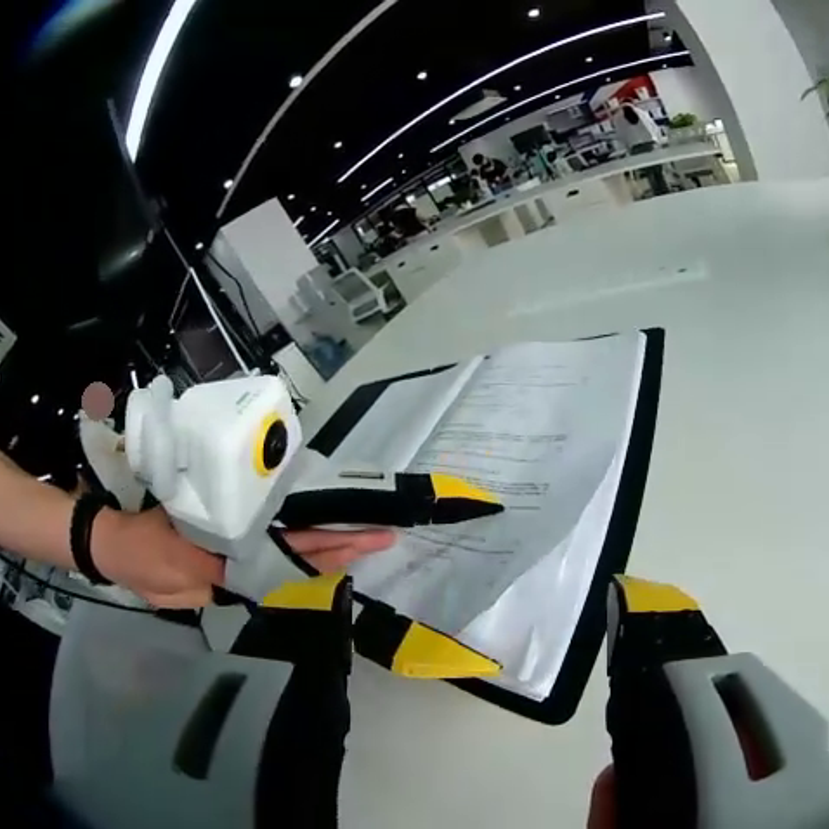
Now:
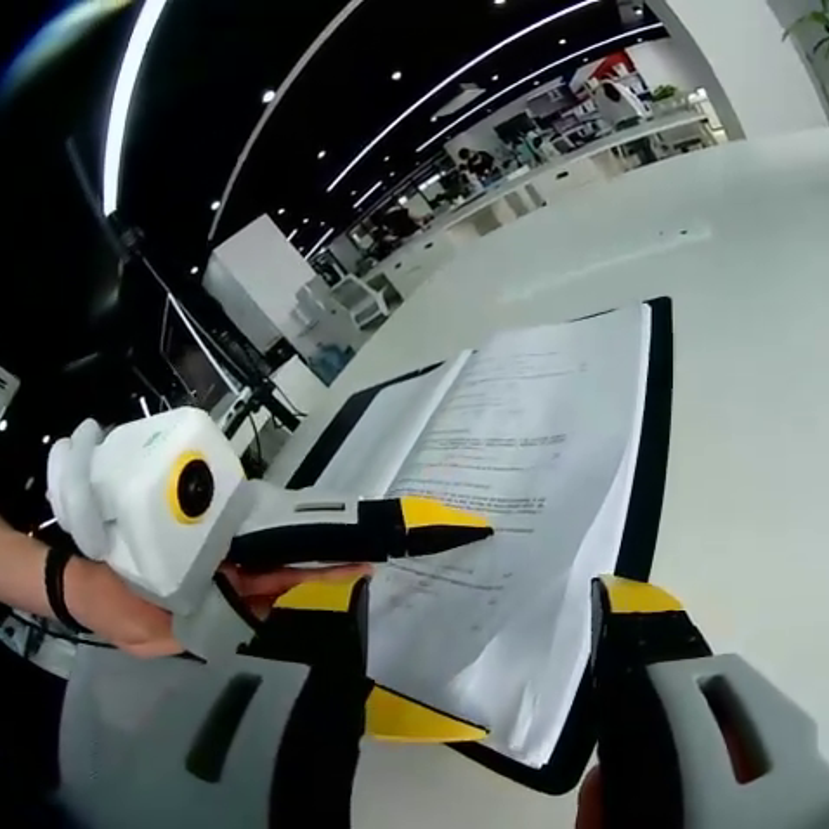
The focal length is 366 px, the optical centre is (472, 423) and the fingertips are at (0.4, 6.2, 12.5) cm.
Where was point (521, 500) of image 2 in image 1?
[528, 484]
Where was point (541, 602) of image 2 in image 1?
[545, 565]
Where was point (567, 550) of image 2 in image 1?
[567, 526]
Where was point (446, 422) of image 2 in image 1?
[461, 416]
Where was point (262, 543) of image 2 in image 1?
[309, 504]
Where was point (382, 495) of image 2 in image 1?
[408, 471]
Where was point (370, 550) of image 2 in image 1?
[402, 515]
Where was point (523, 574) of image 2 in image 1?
[529, 542]
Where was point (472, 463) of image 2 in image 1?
[484, 453]
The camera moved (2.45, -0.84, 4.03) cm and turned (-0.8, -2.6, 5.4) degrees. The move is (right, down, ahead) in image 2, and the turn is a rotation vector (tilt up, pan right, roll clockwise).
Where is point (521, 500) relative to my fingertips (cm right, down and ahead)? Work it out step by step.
Match in image 1: (528, 484)
Lens distortion: small
Corrected for the turn = (528, 484) rotated by (0.8, 2.6, -5.4) degrees = (550, 473)
Disparity in x = 550 − 521 = 29 px
Pixels from centre = 550 − 472 = 78 px
Depth = (focal length × move right − pixels from centre × move ahead) ÷ disparity = (366 × 2.45 − 78 × 4.03) ÷ 29 = (896.7 − 314.34) ÷ 29 = 582.36 ÷ 29 = 20.1 cm
Right of the camera = (x − centre x) × depth ÷ focal length = (521 − 472) × 20.1 ÷ 366 = 2.7 cm
Down from the camera = (y − centre y) × depth ÷ focal length = (500 − 423) × 20.1 ÷ 366 = 4.2 cm
Offset = (right, down, depth) − fingertips = (2.7, 4.2, 20.1) − (0.4, 6.2, 12.5) = (2.3, -2.0, 7.6) cm
If I closed now, would that point be between the fingertips? no
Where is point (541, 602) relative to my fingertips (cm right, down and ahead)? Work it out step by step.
Match in image 1: (545, 565)
Lens distortion: too large to triangulate
Depth by eye ≈ 13.9 cm
Right of the camera ≈ 2.9 cm
Down from the camera ≈ 7.5 cm
Offset = (right, down, depth) − fingertips = (2.9, 7.5, 13.9) − (0.4, 6.2, 12.5) = (2.5, 1.3, 1.4) cm
If I closed now, would that point be between the fingertips? maybe
